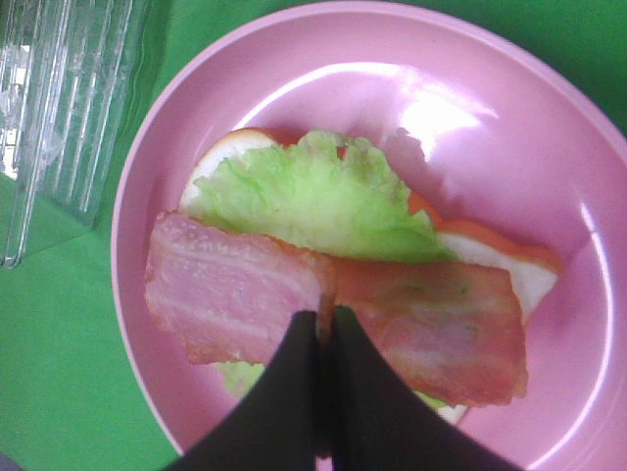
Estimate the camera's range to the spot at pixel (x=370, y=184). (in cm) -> 16.0 centimetres from the camera.
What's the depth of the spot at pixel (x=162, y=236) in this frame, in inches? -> That's 7.1 inches.
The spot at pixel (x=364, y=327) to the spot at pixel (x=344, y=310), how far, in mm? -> I get 51 millimetres.
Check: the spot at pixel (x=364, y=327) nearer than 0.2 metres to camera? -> yes
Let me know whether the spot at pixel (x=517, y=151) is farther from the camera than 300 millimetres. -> no
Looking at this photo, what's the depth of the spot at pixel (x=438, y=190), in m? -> About 0.172 metres.
